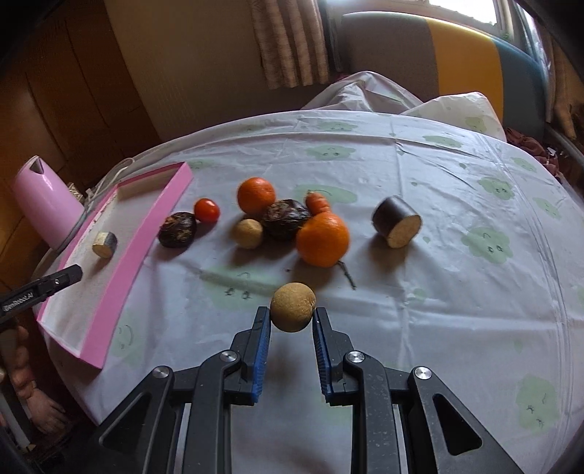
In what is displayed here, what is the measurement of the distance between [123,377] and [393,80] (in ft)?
3.676

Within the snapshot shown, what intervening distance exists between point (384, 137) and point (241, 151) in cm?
22.5

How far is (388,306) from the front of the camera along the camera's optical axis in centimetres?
13.8

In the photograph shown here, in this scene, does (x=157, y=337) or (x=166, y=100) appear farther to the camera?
(x=166, y=100)

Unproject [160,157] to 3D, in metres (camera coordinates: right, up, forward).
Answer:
(-0.297, 0.222, 0.415)

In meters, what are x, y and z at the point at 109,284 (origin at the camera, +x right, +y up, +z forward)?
(-0.173, -0.029, 0.162)

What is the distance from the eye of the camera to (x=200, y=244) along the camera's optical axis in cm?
21.3

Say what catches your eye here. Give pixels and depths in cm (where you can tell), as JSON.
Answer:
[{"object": "white cloth", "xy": [456, 292], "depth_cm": 13.1}, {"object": "sofa", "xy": [456, 58]}, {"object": "small carrot", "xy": [318, 202], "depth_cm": 19.2}, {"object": "small tan round fruit", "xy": [293, 307], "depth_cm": 11.1}, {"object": "red tomato", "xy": [206, 210], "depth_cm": 21.6}]

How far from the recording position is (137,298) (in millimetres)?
183

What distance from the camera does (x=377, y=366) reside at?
7.1 centimetres

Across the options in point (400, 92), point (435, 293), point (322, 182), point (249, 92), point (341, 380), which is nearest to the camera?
point (341, 380)

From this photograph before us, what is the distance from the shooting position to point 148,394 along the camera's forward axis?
5.1 centimetres

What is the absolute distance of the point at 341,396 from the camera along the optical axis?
64 millimetres

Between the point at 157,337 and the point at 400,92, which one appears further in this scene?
the point at 400,92

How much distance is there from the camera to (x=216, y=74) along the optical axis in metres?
0.958

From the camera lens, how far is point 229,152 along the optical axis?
0.336 m

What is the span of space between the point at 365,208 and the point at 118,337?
268 mm

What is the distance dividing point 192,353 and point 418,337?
15.5 cm
